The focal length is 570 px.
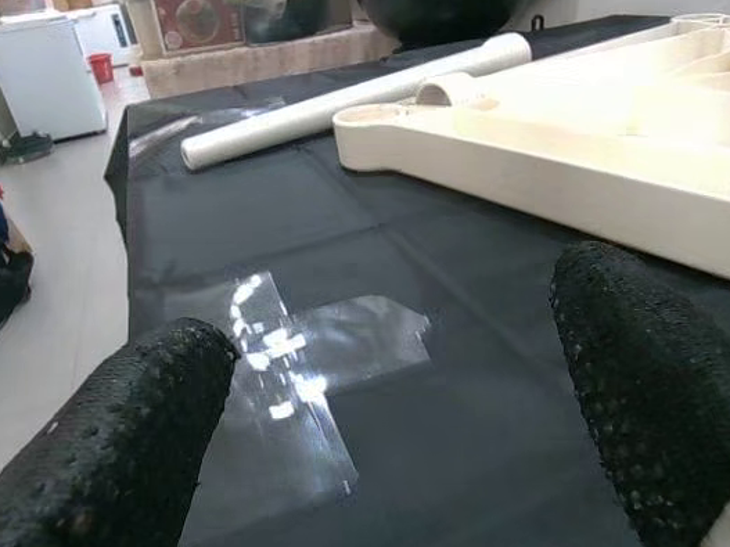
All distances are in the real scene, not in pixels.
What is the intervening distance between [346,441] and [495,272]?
12.8 cm

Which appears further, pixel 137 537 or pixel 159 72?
pixel 159 72

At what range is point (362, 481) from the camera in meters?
0.177

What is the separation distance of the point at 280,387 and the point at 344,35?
121.9 centimetres

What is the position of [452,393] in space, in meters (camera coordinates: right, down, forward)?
(0.032, 0.045, 0.208)

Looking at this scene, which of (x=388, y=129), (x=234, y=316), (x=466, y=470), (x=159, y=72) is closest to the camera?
(x=466, y=470)

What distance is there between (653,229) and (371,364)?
0.150 metres

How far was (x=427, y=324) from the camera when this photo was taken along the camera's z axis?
247 millimetres

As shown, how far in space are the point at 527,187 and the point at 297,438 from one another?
0.655ft

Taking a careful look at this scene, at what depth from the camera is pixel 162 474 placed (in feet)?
0.233

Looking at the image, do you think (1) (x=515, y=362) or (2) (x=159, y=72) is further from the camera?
(2) (x=159, y=72)

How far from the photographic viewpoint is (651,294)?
7.7 centimetres

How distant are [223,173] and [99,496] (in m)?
0.423

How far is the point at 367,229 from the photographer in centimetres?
33.9

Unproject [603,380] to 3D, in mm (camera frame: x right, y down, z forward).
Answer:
(34, 15, 80)

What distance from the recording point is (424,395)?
8.20 inches

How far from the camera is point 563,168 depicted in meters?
0.293

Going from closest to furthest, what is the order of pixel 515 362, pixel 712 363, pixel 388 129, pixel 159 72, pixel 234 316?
pixel 712 363 → pixel 515 362 → pixel 234 316 → pixel 388 129 → pixel 159 72

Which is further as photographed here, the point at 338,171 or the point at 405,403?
the point at 338,171

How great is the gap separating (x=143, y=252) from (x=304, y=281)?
12.2 cm

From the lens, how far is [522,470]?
0.174 m

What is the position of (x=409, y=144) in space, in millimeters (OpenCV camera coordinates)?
(30, -90, 390)

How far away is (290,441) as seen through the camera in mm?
195
